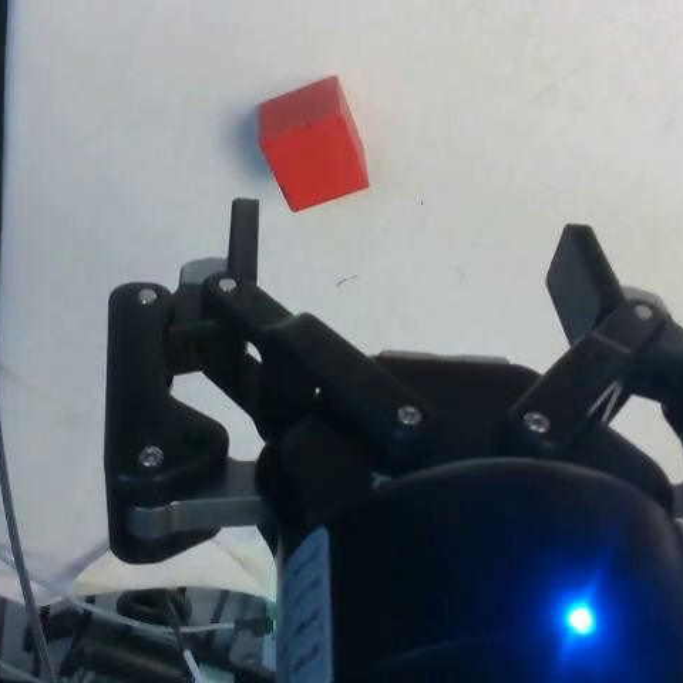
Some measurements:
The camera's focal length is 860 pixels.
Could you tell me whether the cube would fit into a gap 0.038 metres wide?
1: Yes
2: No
2
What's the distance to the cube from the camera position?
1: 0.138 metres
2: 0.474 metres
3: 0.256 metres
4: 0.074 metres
2
